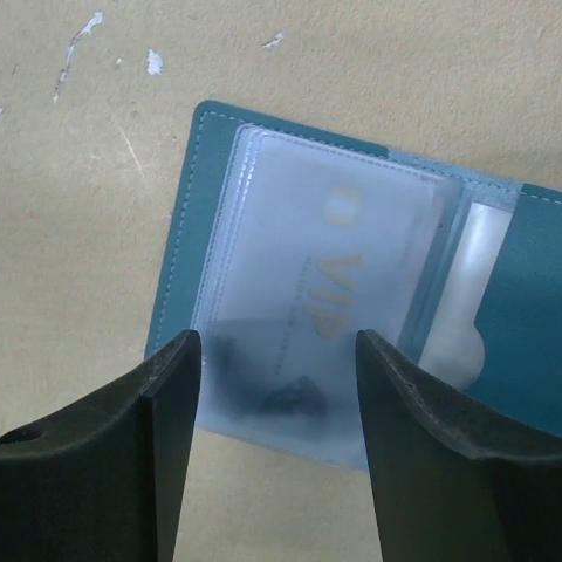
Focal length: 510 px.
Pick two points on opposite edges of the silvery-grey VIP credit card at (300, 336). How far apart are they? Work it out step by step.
Physical size ≈ 9.8 cm
Edge pixels: (271, 441), (352, 151)
Apparent size = sqrt((352 - 271)^2 + (441 - 151)^2) = 301 px
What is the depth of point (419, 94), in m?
0.149
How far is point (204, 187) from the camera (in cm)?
15.8
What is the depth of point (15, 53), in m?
0.156
